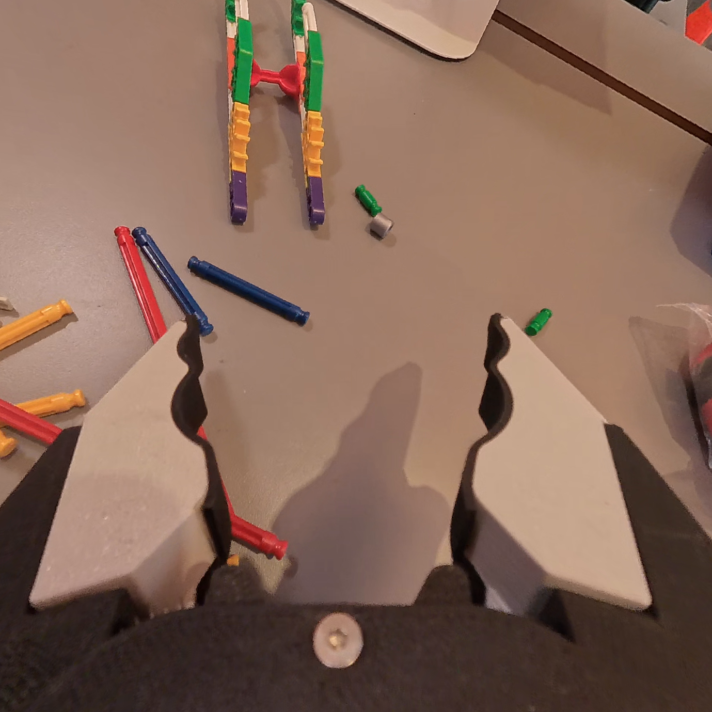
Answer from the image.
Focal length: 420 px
Judge whether the point at (696, 339) lies more than 10 centimetres away from the camera. Write 1 for yes and 0 for no.
1
What's the distance to the point at (239, 349) from the camera position (cm)? Roughly is fine. Spell it out.
seventeen centimetres
The point at (251, 416) to the point at (239, 349), how far (cm)? Roughly is fine. Spell it out.
three centimetres
The point at (316, 582) is how far from the camera (cm)? Roughly is fine. Spell it out.
fourteen centimetres
For the point at (300, 56) and the point at (139, 418), how much farther from the camera is the first (cm)? Roughly is fine. Spell it out.
fourteen centimetres
Distance from the point at (300, 56) to the point at (396, 399) (cm)? Roughly is fine. Spell it out.
twenty centimetres
